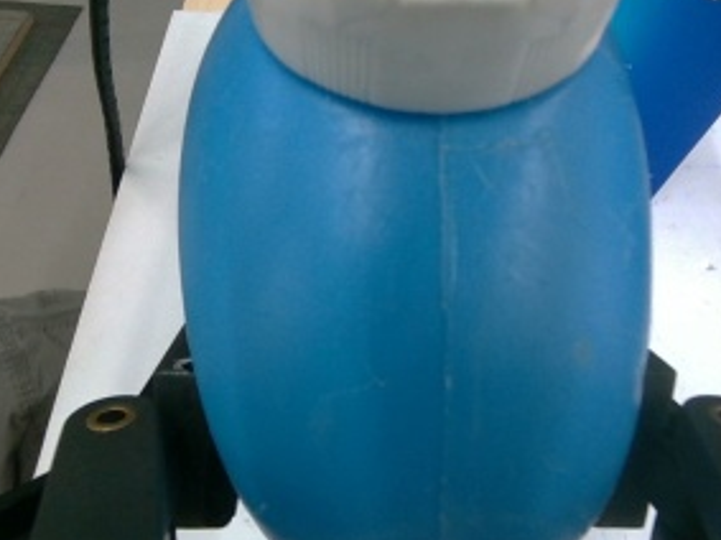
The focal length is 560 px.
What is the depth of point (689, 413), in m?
0.070
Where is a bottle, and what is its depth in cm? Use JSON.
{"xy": [416, 268], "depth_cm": 5.5}
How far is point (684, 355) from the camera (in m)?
0.337
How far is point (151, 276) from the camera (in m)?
0.362
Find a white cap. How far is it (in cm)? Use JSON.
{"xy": [416, 47], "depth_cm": 4.7}
